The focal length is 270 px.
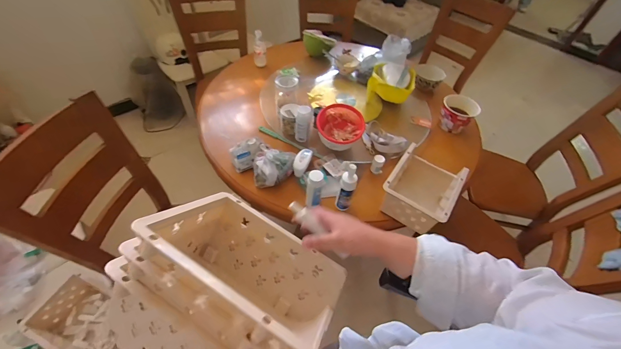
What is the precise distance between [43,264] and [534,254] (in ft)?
6.553

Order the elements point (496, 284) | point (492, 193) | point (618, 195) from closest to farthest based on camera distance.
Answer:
point (496, 284) → point (618, 195) → point (492, 193)

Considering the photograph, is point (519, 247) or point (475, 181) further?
point (475, 181)

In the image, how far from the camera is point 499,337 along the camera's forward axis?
0.840ft

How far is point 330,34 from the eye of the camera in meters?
2.201

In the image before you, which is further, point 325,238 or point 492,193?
point 492,193

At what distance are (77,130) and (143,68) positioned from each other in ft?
4.313

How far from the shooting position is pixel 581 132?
1.345 meters

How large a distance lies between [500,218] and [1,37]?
3060 millimetres

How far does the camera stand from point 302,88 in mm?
1422

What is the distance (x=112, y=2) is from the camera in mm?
1824

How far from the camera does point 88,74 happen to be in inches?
78.60

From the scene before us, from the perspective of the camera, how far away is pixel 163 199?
4.060 feet

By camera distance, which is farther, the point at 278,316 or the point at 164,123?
the point at 164,123

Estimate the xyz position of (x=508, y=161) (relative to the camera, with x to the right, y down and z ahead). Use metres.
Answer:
(1.155, -0.076, 1.595)

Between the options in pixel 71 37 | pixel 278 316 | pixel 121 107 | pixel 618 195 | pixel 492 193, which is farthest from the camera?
pixel 121 107

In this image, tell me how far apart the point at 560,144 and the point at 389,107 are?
96.8cm

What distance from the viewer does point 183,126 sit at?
7.226 feet

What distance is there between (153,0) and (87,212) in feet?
5.535

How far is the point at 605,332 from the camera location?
0.214m

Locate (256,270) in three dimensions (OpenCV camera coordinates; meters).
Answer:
(-0.096, 0.168, 0.480)

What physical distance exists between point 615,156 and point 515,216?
1.639ft

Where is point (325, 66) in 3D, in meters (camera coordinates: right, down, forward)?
(0.087, -0.611, 1.541)
